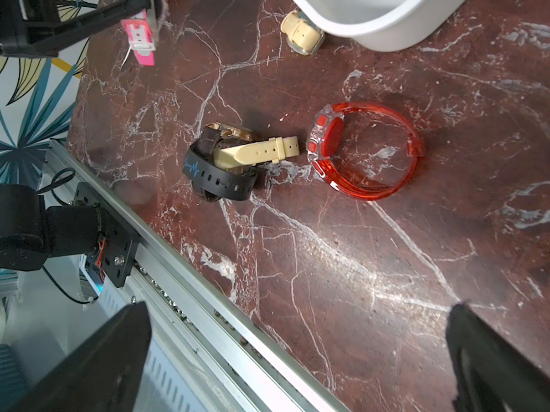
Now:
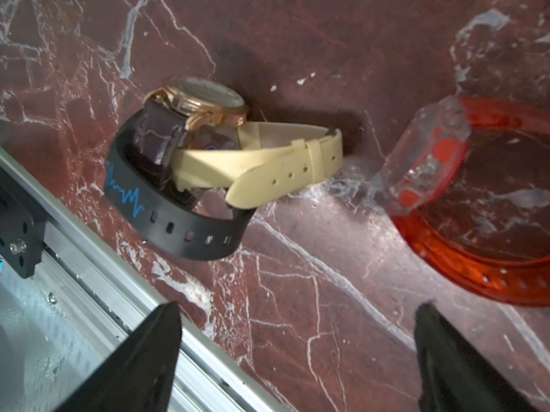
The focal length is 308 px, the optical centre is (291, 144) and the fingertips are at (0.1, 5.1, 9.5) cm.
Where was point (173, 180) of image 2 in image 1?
[214, 162]
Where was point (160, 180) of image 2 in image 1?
[207, 160]
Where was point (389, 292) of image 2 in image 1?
[331, 229]
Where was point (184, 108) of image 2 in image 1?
[221, 128]
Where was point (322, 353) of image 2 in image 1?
[300, 288]
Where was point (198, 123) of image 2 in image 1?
[227, 134]
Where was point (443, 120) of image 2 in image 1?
[323, 110]
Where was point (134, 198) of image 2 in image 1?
[195, 167]
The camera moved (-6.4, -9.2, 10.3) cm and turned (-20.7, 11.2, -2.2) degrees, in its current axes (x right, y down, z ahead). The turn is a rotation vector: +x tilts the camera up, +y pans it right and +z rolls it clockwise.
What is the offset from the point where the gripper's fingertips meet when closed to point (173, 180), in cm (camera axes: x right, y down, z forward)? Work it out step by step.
In image 1: (214, 162)
Lens distortion: small
Without the rotation = (214, 162) rotated by (20.7, -11.2, 2.2) degrees = (141, 40)
Disparity in y = 40 − 180 = -140 px
Pixels from centre = 40 − 144 = -104 px
Depth = (focal length × move down − pixels from centre × move ahead) / disparity = (308 × (-9.2) − (-104) × 10.3) / (-140) = (-2833.6 − (-1071.2)) / (-140) = -1762.4 / (-140) = 12.6 cm
Right of the camera = (x − centre x) × depth / focal length = (173 − 291) × 12.6 / 308 = -4.8 cm
Down from the camera = (y − centre y) × depth / focal length = (180 − 144) × 12.6 / 308 = 1.5 cm
Offset = (right, down, depth) − fingertips = (-4.8, 1.5, 12.6) − (0.1, 5.1, 9.5) = (-4.9, -3.6, 3.1) cm
Would closing now pinch that exact spot? no
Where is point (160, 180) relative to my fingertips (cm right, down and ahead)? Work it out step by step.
In image 1: (207, 160)
Lens distortion: small
Without the rotation = (207, 160) rotated by (20.7, -11.2, 2.2) degrees = (132, 37)
Disparity in y = 37 − 180 = -143 px
Pixels from centre = 37 − 144 = -107 px
Depth = (focal length × move down − pixels from centre × move ahead) / disparity = (308 × (-9.2) − (-107) × 10.3) / (-143) = (-2833.6 − (-1102.1)) / (-143) = -1731.5 / (-143) = 12.1 cm
Right of the camera = (x − centre x) × depth / focal length = (160 − 291) × 12.1 / 308 = -5.1 cm
Down from the camera = (y − centre y) × depth / focal length = (180 − 144) × 12.1 / 308 = 1.4 cm
Offset = (right, down, depth) − fingertips = (-5.1, 1.4, 12.1) − (0.1, 5.1, 9.5) = (-5.2, -3.7, 2.6) cm
Would closing now pinch that exact spot? no
